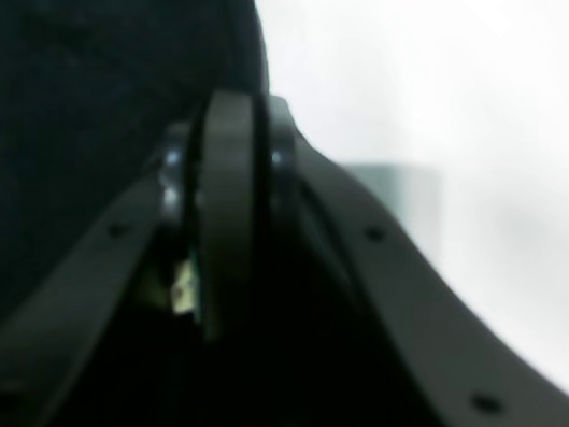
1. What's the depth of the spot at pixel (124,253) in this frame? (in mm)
Approximately 81 millimeters
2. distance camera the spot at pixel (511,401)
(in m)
Approximately 0.059 meters
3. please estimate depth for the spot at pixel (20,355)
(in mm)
Approximately 63 millimeters
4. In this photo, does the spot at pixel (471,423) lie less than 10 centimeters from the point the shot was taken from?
Yes
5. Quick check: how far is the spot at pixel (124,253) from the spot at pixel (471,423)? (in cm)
Approximately 4.9 centimeters
